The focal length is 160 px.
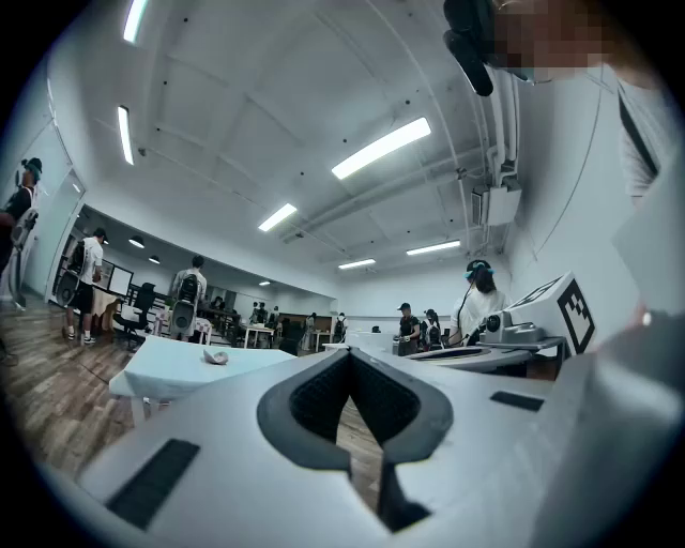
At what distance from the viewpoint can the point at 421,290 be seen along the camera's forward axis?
14.775ft

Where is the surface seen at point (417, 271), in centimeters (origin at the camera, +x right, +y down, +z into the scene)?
(223.4, -1.1, 468.5)

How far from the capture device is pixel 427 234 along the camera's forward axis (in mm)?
3741

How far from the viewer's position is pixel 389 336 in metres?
2.382

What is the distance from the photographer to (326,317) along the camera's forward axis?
5.594 m

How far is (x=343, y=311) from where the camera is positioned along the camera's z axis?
588.0 centimetres

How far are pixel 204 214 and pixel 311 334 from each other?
4.977m

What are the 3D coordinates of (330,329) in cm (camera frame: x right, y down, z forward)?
(-51.8, 203.9, 551.5)

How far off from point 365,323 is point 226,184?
5.613 metres

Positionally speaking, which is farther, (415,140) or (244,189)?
(244,189)

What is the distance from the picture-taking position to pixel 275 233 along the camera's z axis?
4.569 m

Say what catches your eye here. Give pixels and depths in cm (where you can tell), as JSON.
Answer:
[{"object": "table", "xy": [177, 369]}, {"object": "case", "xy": [217, 356], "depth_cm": 78.7}]

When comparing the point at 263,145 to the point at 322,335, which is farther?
the point at 322,335

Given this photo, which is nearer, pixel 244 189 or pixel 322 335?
pixel 244 189

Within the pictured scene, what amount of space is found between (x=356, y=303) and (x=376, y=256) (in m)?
1.904

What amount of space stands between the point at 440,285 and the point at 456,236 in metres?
1.502

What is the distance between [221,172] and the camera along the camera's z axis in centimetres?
262.4

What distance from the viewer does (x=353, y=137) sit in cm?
199.6
